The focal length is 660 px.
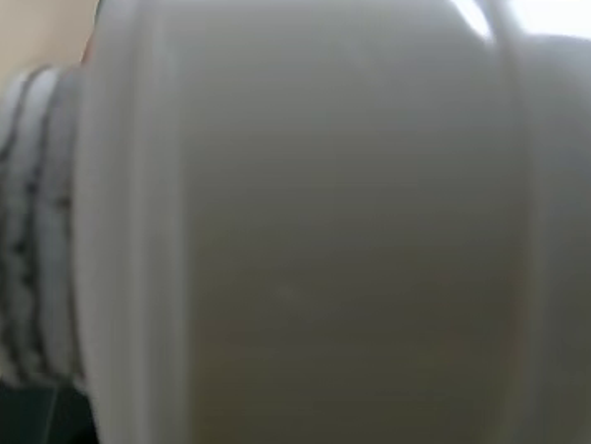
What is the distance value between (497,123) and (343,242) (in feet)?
0.063

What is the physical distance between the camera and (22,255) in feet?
0.219

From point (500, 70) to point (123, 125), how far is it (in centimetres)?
3.8

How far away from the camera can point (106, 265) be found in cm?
6.6

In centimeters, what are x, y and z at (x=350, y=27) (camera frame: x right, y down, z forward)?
(0.6, -2.0, 6.8)

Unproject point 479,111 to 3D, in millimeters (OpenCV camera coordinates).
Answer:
(18, -11, 67)

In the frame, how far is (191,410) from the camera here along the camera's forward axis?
0.219 feet

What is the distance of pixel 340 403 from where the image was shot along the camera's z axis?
6.8 cm

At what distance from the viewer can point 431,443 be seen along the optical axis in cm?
7.1

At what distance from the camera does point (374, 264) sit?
0.215ft

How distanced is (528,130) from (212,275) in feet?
0.111

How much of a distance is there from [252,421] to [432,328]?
20 millimetres

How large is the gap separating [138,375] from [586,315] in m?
0.045

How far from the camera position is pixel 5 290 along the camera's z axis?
67mm

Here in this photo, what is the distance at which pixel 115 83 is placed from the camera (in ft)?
0.218

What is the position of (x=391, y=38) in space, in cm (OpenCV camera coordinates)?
(1.0, -1.9, 6.8)

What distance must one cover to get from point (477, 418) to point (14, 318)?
5.0cm

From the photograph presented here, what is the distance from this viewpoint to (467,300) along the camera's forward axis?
0.067 m
